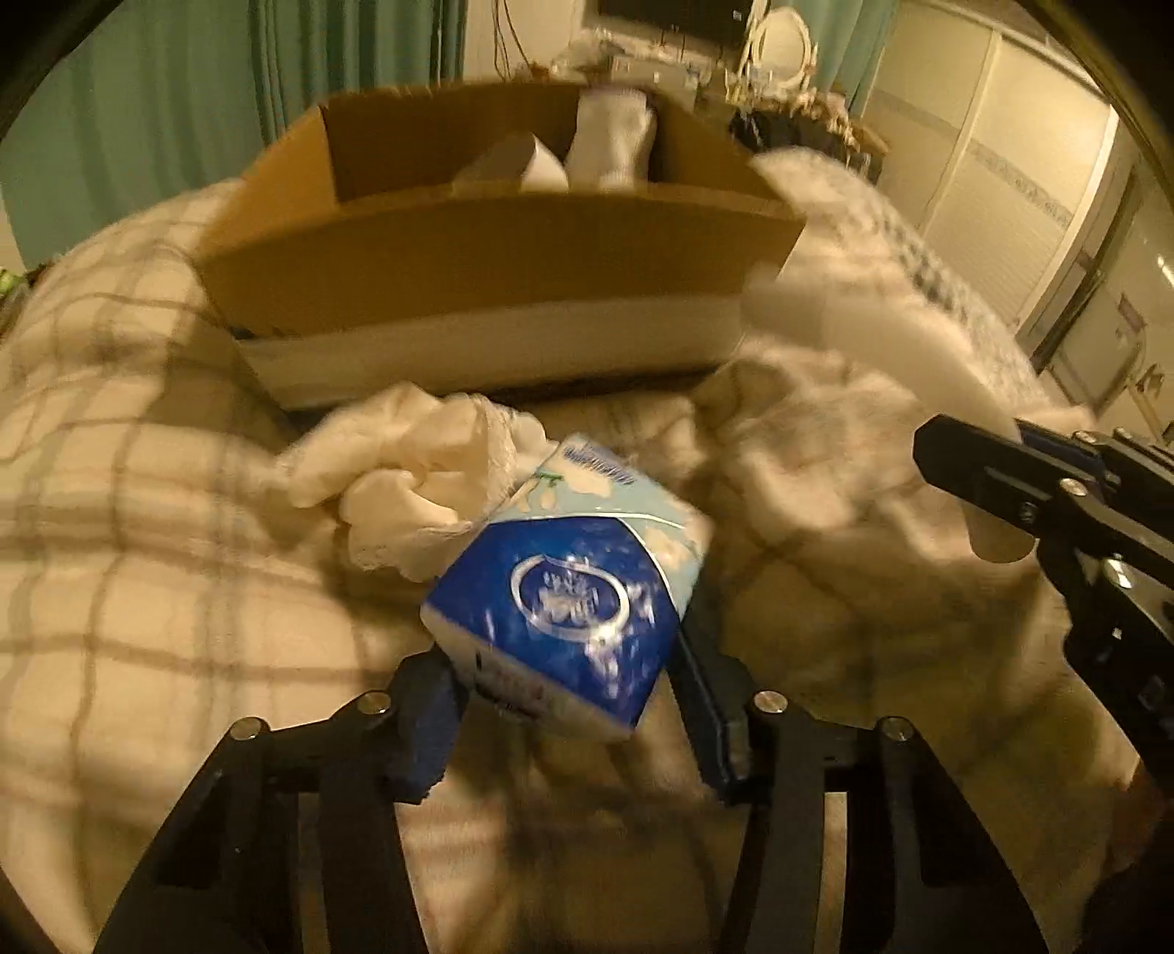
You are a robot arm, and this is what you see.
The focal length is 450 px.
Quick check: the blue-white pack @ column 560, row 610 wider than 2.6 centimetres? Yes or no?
yes
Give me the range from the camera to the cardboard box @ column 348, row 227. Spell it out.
ten centimetres
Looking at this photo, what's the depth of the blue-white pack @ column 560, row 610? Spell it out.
nine centimetres
